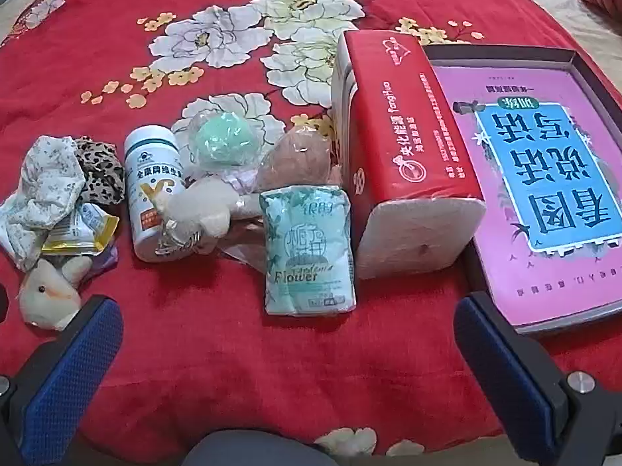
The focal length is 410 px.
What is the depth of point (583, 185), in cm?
30.2
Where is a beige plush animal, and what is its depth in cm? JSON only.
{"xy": [50, 301], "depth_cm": 24.6}
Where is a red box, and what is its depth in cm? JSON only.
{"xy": [411, 184], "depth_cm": 22.3}
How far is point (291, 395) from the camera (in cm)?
22.3
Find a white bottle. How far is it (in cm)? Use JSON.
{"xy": [153, 169], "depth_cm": 30.3}
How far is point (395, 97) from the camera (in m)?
0.27
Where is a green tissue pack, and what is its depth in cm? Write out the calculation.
Position in the image: (308, 220)
Opposite edges: (304, 186), (311, 315)
Span in the image = √((311 - 304)² + (315 - 186)²) = 129 px
Actual span ≈ 7.8 cm
Distance from the camera = focal length · actual span / span in the image = 410 · 7.8 / 129 = 24.8 cm
